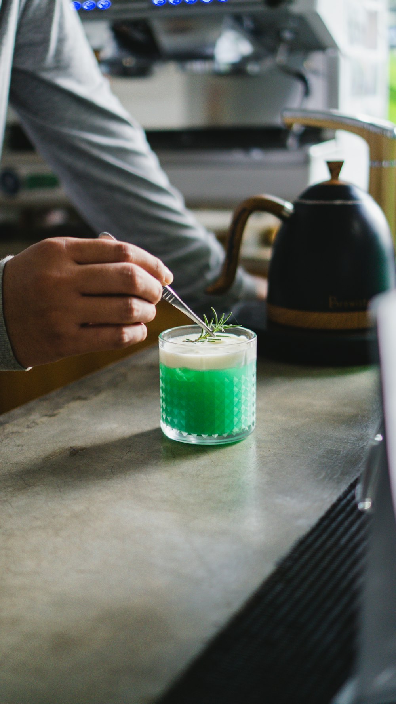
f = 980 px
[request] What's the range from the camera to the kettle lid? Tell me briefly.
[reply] 1.062 meters or so.
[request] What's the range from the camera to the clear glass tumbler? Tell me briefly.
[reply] 0.872 meters or so.
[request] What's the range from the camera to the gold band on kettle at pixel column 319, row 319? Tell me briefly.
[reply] 1.064 meters or so.
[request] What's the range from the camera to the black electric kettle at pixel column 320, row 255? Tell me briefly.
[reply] 1.051 meters or so.
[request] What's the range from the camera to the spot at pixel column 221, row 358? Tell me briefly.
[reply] 0.874 meters or so.
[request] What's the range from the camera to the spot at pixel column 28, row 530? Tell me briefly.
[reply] 0.760 meters or so.
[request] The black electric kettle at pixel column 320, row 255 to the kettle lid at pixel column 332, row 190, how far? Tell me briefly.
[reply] Somewhere around 0.074 meters.
